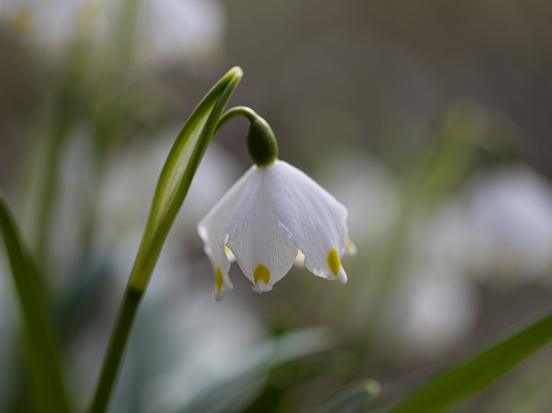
Find the distance between the flower bell shape at 274,222 and the camera. -> It's about 11.5 centimeters away.
If you measured from the camera, would the white petal at 217,225 or the spot at pixel 104,18 be closer? -> I'd say the white petal at 217,225.
Is the spot at pixel 69,30 nearer to the camera than the green leaf at 480,370, or the other way round? -> Looks like the green leaf at 480,370.
Let me know the depth of the spot at pixel 99,66. -> Estimated at 19.1 centimeters.
What's the length of the vector from the flower bell shape at 274,222 to the green leaf at 480,370? -> Estimated: 4.8 centimeters.
